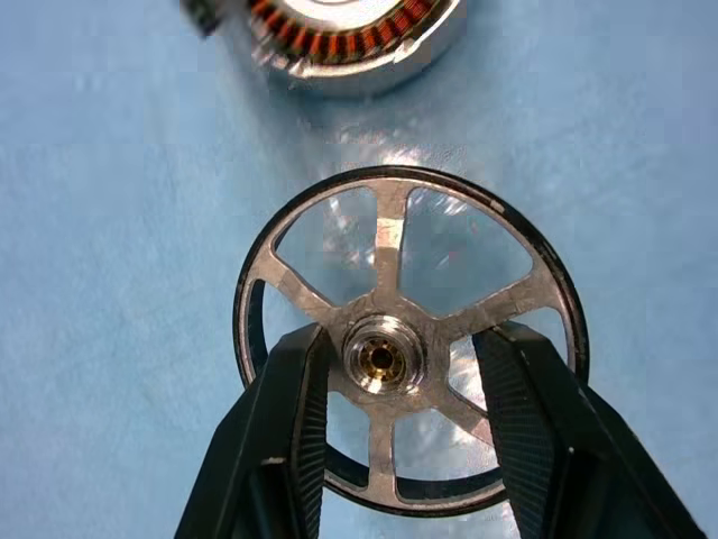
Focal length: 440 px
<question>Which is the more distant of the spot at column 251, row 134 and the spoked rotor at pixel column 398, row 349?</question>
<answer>The spot at column 251, row 134 is farther.</answer>
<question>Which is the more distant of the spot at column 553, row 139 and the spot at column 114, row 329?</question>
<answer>The spot at column 114, row 329 is farther.</answer>
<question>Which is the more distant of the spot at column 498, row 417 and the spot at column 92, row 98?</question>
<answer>The spot at column 92, row 98 is farther.</answer>
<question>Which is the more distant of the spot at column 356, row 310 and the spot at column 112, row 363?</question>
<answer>The spot at column 112, row 363 is farther.</answer>
